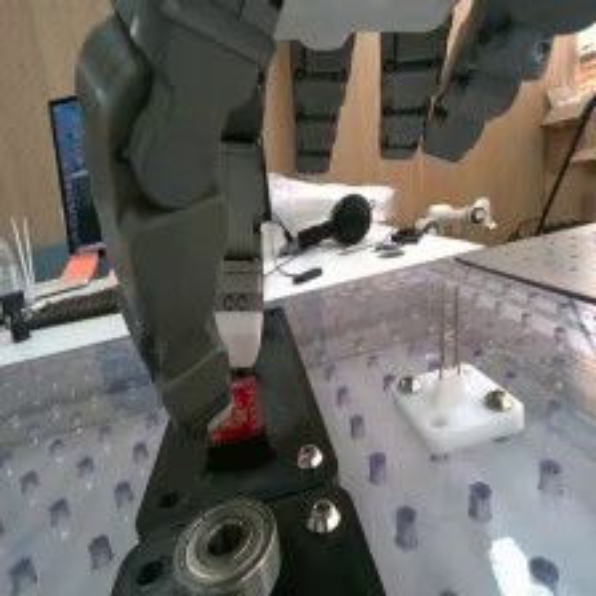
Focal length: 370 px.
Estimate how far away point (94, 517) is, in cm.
13.8
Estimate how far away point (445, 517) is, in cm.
11.0
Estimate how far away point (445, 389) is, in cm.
14.8
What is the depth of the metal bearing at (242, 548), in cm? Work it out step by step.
Physical size ≈ 2.3 cm
Edge pixels: (176, 548), (278, 548)
Size in pixels = 278 − 176 = 102 px
Depth = focal length × physical size ÷ size in pixels = 370 × 2.3 ÷ 102 = 8.3 cm
